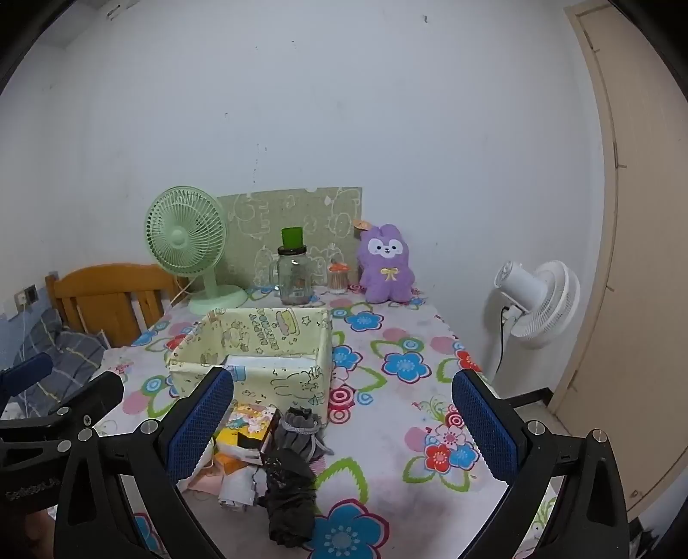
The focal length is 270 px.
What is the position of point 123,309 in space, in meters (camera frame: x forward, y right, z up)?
(0.759, -0.835, -0.056)

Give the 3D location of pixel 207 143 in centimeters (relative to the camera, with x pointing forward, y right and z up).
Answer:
(61.3, -39.6, 44.5)

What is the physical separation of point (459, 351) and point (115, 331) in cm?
120.4

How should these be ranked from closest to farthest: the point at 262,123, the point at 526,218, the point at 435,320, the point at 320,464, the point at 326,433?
1. the point at 320,464
2. the point at 326,433
3. the point at 435,320
4. the point at 262,123
5. the point at 526,218

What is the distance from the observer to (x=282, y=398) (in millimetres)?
278

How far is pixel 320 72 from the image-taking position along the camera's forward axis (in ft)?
1.82

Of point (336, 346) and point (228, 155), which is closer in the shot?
point (336, 346)

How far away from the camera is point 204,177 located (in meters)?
0.65

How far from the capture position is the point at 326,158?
2.161 ft

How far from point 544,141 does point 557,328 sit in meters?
0.67

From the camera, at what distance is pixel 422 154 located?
65.8 cm

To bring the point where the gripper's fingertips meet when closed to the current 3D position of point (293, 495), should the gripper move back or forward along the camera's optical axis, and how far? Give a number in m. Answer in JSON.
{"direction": "forward", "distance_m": 0.061}

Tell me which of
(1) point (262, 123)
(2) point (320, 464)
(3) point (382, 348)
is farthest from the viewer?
(1) point (262, 123)

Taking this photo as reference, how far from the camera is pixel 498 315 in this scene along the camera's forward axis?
0.86 m

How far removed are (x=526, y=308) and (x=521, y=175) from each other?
0.45m

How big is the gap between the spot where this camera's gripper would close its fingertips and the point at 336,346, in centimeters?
35.3

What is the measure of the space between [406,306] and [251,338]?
37.6 centimetres

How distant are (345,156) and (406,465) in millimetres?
706

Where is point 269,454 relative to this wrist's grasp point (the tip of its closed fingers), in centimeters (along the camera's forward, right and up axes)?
(8.8, -7.2, -11.9)

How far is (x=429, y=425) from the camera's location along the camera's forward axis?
0.29 m

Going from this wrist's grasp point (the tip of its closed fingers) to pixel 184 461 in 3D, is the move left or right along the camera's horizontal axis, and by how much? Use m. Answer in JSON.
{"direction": "left", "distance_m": 0.049}

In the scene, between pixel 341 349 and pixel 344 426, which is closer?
pixel 344 426

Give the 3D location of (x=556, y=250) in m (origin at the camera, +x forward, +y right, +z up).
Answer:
(0.773, 0.835, 0.173)

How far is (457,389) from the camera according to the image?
0.317 ft

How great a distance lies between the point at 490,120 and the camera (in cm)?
60.9

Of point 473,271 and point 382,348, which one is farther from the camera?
point 473,271

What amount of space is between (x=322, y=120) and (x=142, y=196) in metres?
0.63
